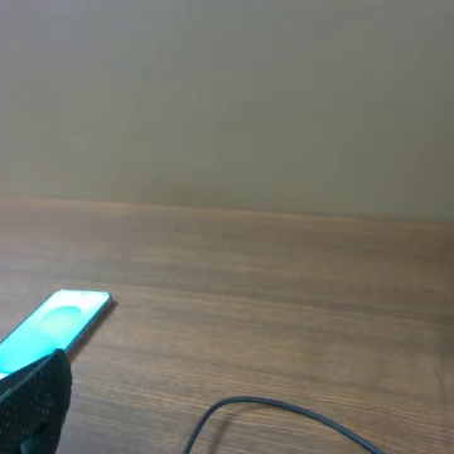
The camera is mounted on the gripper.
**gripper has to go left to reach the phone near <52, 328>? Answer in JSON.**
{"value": true}

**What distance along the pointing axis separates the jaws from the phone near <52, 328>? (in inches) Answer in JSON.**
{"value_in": 9.4}

